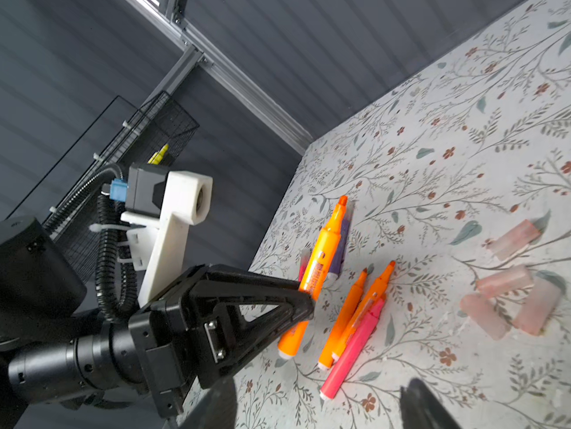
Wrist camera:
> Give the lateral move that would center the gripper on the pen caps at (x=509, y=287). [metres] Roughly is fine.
0.14 m to the right
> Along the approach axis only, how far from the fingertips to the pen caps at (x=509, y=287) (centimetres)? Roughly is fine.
12 cm
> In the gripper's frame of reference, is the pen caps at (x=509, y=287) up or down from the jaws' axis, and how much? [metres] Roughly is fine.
0.05 m down
